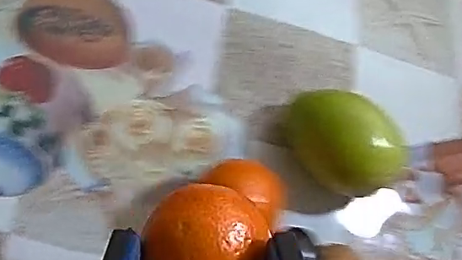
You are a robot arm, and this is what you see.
If a laser pointer held at the green fruit at 340,137 put its dot on the orange at 204,239, in which direction across the image was it shining, right or left?
(A) right (B) left
B
Would a block dropped immediately to the image-left of the orange at 204,239 crowd the space between the orange at 204,239 and the green fruit at 340,137?
(A) yes (B) no
B
If the image is read out row by row starting from the top, is the orange at 204,239 reached after the green fruit at 340,137?
(A) no (B) yes
B
Comparing closeness to the camera, which of these claims is a mistake: the green fruit at 340,137 is nearer or the orange at 204,239 is nearer?
(A) the green fruit is nearer (B) the orange is nearer
A
First claim: the green fruit at 340,137 is not nearer the camera than the orange at 204,239. Second claim: the orange at 204,239 is not nearer the camera than the green fruit at 340,137. Which is mistaken, the first claim or the second claim?
(A) the first claim (B) the second claim
B
